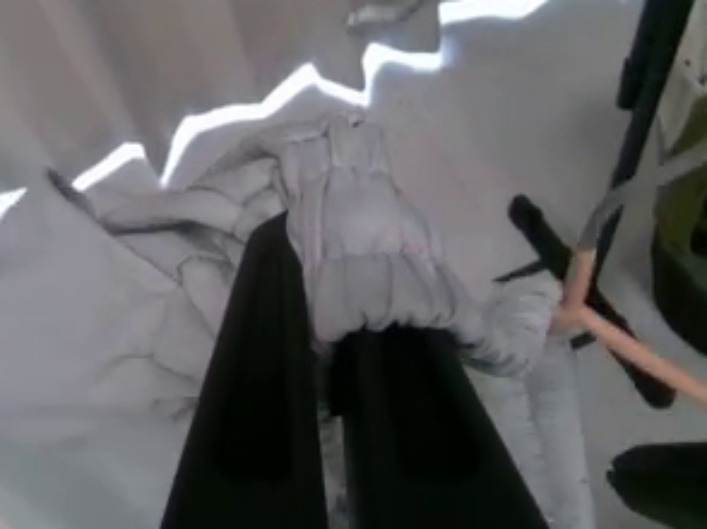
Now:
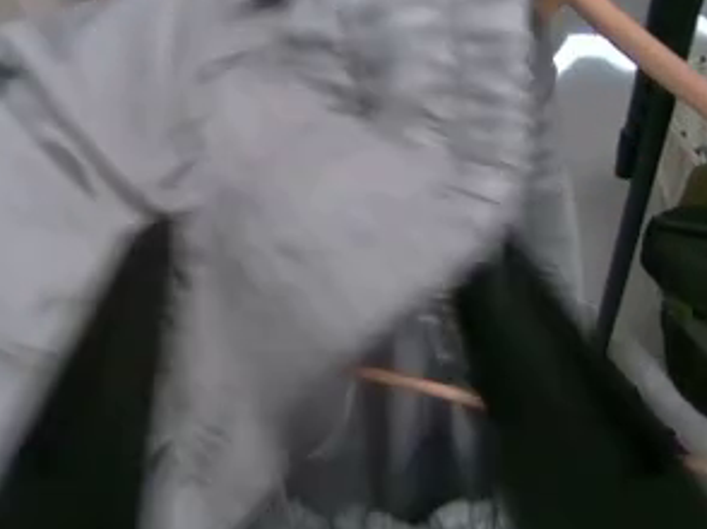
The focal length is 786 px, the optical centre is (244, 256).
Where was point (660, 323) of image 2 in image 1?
[650, 255]
